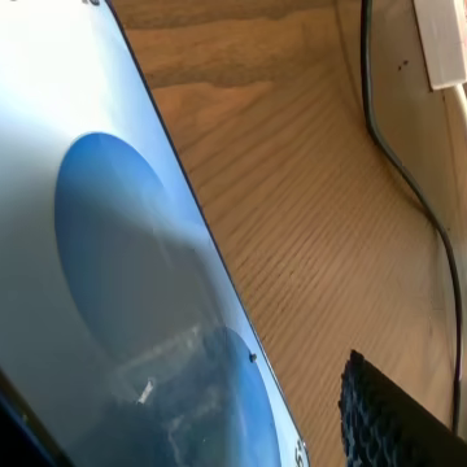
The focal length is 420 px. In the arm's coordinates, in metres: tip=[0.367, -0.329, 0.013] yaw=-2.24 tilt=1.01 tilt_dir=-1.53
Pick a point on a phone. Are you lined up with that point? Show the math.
Phone: at (4, 173)
Going straight down, the gripper lands at: (187, 373)
Offset right in the picture: about -0.047 m
Offset up in the picture: about 0.040 m
Picture right, in the arm's axes = (cos(yaw), sin(yaw)) = (cos(-2.24), sin(-2.24)) = (-0.620, -0.784)
Picture up, in the arm's axes = (-sin(yaw), cos(yaw)) = (0.784, -0.620)
Move = offset right * picture right + offset up * picture up = -0.047 * (-0.620, -0.784) + 0.040 * (0.784, -0.620) = (0.060, 0.012) m
Target = tip + move = (0.367, -0.329) + (0.060, 0.012) = (0.427, -0.317) m
Length of the move = sqrt(0.060^2 + 0.012^2) = 0.061 m
Lined up (within 0.02 m)? 0.061 >= 0.02, so no
